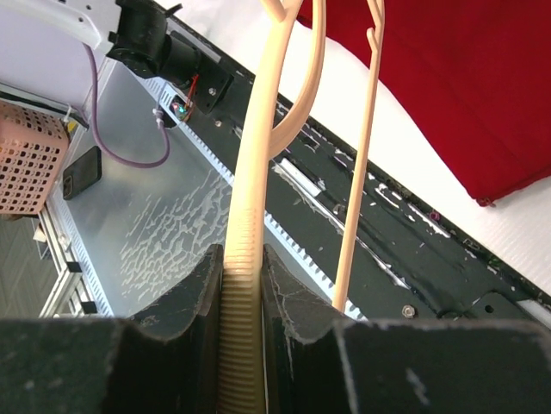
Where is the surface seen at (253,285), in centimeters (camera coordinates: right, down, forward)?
(-0.7, 2.4, 11.1)

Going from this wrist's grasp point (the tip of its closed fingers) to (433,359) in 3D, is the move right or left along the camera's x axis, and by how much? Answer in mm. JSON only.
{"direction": "right", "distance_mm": 28}

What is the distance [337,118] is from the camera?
430mm

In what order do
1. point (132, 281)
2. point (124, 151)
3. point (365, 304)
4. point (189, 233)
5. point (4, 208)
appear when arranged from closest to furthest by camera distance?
point (365, 304) → point (189, 233) → point (132, 281) → point (124, 151) → point (4, 208)

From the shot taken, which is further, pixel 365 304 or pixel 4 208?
pixel 4 208

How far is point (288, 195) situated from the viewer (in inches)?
17.79

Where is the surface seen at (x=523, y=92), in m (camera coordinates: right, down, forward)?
(0.199, -0.092, 0.316)

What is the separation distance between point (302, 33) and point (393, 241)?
286 millimetres

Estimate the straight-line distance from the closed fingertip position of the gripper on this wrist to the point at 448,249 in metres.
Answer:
0.259

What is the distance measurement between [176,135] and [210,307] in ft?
1.823

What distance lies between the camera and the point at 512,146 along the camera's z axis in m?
0.310

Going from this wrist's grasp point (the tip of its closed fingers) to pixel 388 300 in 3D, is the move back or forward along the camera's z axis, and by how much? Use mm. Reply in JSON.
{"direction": "forward", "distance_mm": 218}

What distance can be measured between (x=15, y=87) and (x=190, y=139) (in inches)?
17.55

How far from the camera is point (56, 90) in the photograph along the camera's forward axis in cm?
77.4

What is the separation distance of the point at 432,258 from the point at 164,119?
476 mm

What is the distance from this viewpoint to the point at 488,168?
0.315m

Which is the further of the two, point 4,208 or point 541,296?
point 4,208

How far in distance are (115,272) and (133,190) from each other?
15.5 cm

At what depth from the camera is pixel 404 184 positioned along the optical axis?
376mm

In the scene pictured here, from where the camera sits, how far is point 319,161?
0.436 meters

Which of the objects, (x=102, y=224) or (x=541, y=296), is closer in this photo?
(x=541, y=296)

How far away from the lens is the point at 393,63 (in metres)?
0.389

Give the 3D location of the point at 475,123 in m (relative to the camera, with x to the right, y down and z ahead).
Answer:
(0.170, -0.071, 0.332)

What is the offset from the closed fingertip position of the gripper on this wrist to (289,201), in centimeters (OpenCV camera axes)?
(3.0, -2.4, 30.1)

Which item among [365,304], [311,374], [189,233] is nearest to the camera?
[311,374]

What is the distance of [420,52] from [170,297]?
14.64 inches

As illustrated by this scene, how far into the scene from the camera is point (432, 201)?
359 millimetres
